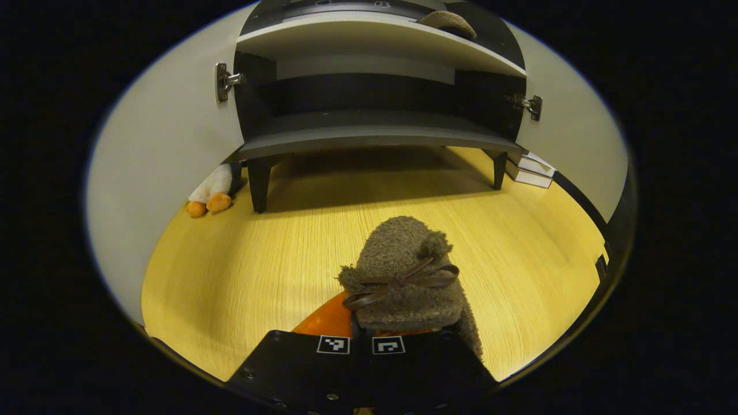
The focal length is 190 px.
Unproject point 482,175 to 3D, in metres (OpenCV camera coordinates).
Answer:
(0.269, -0.092, 0.365)

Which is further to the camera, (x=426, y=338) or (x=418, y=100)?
(x=418, y=100)

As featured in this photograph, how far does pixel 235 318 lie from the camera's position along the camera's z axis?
0.130m

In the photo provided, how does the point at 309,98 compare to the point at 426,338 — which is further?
the point at 309,98

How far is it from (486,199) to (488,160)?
238 mm

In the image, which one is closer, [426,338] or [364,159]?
[426,338]

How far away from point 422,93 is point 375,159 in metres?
0.257

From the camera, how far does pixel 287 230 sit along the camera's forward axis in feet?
0.786

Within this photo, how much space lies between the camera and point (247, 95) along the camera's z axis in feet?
0.539

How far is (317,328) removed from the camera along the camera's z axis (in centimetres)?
8.3

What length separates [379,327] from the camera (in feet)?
0.266

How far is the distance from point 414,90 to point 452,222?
1.283 ft

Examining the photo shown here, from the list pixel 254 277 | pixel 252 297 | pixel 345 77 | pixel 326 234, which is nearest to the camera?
pixel 252 297

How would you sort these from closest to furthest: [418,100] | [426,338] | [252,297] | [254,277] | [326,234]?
[426,338], [252,297], [254,277], [326,234], [418,100]

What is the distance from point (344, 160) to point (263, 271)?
0.996ft

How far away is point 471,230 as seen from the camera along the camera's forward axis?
239 mm

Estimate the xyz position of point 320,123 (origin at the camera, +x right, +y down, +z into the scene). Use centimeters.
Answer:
(-7.0, -14.8, 24.3)

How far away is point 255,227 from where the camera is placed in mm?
240

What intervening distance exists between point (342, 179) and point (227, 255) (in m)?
0.246

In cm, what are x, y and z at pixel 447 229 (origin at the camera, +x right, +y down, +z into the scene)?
(11.4, 3.1, 24.3)

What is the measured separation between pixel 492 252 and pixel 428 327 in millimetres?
190

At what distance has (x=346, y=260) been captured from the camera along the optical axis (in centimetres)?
20.7

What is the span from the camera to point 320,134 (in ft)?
0.664
